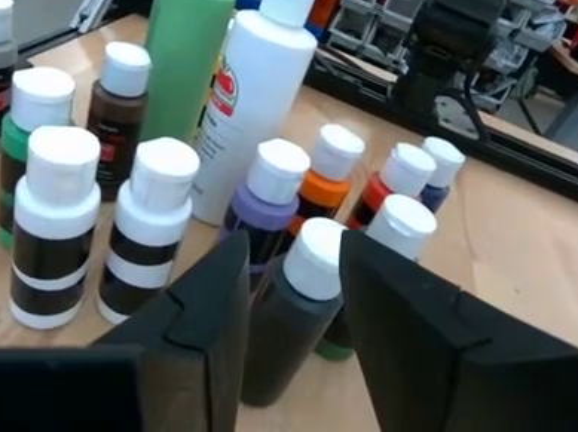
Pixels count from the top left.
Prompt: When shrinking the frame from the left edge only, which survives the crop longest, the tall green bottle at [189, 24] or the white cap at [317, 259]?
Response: the white cap

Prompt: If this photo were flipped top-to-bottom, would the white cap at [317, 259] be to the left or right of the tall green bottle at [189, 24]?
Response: right

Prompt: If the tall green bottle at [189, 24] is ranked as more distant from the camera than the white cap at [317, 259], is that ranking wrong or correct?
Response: correct

